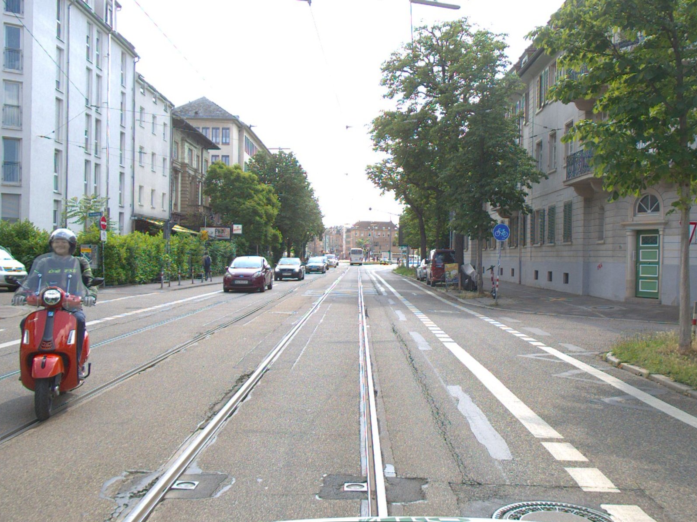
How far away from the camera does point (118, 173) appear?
49.4 m

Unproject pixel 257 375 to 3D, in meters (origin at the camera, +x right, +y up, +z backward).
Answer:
(-1.17, -1.41, -9.14)

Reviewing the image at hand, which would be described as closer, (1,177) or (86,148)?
(1,177)

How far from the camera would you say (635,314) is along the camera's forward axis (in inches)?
825

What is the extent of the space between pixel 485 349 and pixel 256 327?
5.34 meters

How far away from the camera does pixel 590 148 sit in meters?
10.5

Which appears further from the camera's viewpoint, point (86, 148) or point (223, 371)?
point (86, 148)

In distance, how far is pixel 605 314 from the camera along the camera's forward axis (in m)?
21.5

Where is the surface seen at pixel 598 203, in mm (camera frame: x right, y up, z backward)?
(9811, 2157, -27254)

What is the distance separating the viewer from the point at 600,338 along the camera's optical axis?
14352 millimetres

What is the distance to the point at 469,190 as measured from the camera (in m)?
28.5

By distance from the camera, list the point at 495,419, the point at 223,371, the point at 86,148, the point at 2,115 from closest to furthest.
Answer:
1. the point at 495,419
2. the point at 223,371
3. the point at 2,115
4. the point at 86,148

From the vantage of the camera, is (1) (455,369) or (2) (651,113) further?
(2) (651,113)

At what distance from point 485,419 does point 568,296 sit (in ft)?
72.1

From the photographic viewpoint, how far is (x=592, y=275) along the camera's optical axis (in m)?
27.9

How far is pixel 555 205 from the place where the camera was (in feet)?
106

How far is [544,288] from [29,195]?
85.9 feet

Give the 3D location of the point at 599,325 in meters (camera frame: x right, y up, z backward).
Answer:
(6.21, -1.52, -17.18)

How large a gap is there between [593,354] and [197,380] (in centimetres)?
679

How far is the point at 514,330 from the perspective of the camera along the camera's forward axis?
15234mm

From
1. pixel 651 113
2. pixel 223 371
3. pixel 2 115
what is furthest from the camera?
pixel 2 115

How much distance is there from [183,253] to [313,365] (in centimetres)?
3531

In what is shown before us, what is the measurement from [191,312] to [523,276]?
2465 cm
